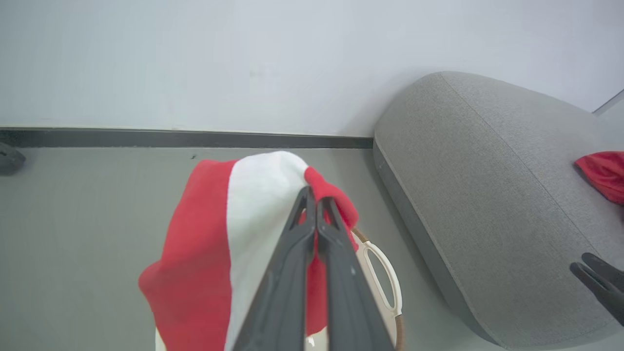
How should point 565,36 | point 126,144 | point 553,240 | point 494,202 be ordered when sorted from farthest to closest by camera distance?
point 565,36 > point 126,144 > point 494,202 > point 553,240

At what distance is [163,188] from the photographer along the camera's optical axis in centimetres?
48.0

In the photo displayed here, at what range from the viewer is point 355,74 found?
532 mm

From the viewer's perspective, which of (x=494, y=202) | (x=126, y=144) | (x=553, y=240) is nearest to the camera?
(x=553, y=240)

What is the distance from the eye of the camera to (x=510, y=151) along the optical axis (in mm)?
390

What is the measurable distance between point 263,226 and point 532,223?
43.1 cm

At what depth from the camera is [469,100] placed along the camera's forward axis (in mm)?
452

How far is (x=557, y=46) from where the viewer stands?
2.004 ft

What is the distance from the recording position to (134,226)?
1.385ft

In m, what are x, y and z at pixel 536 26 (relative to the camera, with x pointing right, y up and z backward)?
(0.547, 0.392, -0.538)

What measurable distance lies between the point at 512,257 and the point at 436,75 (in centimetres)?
39.1

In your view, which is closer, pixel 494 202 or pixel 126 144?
pixel 494 202

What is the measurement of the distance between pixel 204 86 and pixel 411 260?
61.1 cm

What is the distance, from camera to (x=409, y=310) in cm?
51.6

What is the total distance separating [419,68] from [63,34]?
67.5 cm

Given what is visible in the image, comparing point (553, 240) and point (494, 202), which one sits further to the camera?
point (494, 202)

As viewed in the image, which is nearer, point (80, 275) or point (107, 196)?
point (80, 275)

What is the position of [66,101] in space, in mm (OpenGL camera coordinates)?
(-441, 153, -397)

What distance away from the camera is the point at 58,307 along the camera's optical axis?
0.322 metres

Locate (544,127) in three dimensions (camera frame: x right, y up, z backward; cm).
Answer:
(43.7, 11.2, -42.6)

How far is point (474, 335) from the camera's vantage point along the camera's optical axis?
0.528 meters

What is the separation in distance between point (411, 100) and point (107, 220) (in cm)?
65.7

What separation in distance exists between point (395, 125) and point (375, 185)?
194mm
